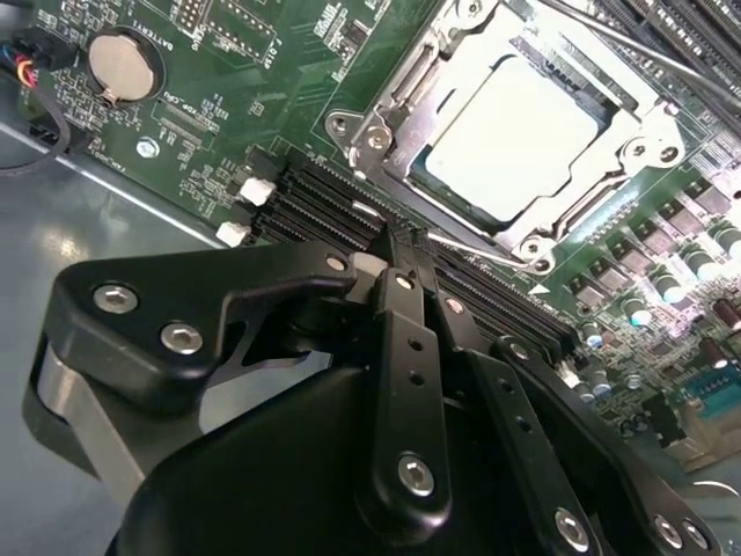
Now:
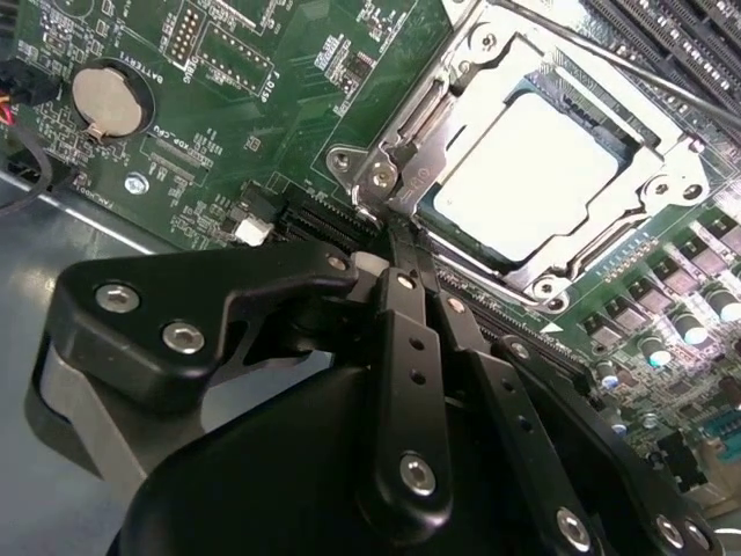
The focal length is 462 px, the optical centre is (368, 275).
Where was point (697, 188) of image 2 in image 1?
[674, 151]
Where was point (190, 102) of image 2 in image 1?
[198, 69]
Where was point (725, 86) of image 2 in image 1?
[697, 51]
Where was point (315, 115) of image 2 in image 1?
[315, 81]
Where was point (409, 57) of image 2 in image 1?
[402, 24]
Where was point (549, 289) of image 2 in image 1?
[535, 249]
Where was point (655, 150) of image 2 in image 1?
[634, 113]
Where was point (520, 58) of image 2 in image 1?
[504, 24]
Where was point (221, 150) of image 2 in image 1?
[227, 114]
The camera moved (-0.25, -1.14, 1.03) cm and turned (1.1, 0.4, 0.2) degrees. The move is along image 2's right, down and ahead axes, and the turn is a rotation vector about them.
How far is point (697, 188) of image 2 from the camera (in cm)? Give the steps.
Same point in image 1: (674, 151)
Lens distortion: small
Corrected for the turn = (674, 151) rotated by (-1.1, -0.4, -0.2) degrees = (667, 160)
Parallax in x = 667 - 697 = -30 px
Pixels from centre = 667 - 368 = 299 px
Depth = (focal length × move right - pixels from centre × move ahead) / parallax = (462 × (-0.25) - 299 × 1.03) / (-30) = (-115.5 - 307.97) / (-30) = -423.47 / (-30) = 14.1 cm
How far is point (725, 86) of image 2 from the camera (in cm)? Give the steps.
Same point in image 1: (697, 51)
Lens distortion: small
Corrected for the turn = (697, 51) rotated by (-1.1, -0.4, -0.2) degrees = (688, 62)
Parallax in x = 688 - 725 = -37 px
Pixels from centre = 688 - 368 = 320 px
Depth = (focal length × move right - pixels from centre × move ahead) / parallax = (462 × (-0.25) - 320 × 1.03) / (-37) = (-115.5 - 329.6) / (-37) = -445.1 / (-37) = 12.0 cm
